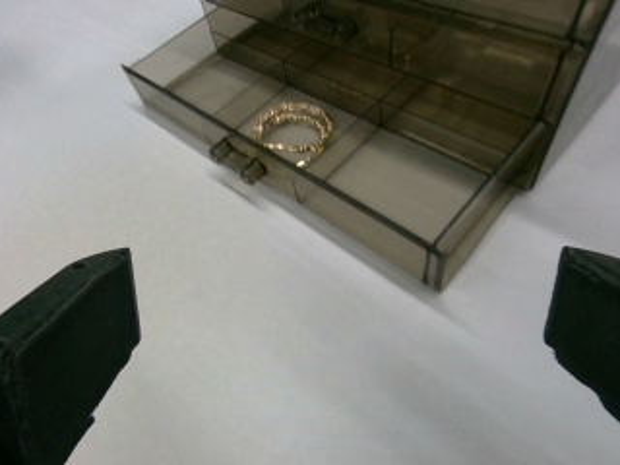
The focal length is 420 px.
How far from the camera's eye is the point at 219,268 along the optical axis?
0.195 m

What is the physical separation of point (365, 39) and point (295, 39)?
0.052 m

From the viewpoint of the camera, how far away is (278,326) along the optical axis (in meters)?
0.173

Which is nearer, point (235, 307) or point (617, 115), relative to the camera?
point (235, 307)

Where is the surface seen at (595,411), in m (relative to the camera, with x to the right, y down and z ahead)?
(0.094, 0.059, 0.140)

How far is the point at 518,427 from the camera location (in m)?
0.140

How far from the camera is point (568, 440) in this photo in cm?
13.6

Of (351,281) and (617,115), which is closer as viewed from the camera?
(351,281)

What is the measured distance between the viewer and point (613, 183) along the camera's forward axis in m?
0.192

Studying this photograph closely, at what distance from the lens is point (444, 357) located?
0.514 feet

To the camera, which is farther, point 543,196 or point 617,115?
point 617,115

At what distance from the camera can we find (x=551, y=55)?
151mm

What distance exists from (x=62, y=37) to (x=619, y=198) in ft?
1.397

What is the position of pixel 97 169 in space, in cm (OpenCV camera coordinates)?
(-12.8, -3.8, 25.0)

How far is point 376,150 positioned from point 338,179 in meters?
0.028

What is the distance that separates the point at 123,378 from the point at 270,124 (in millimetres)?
155

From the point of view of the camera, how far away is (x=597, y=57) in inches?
6.11

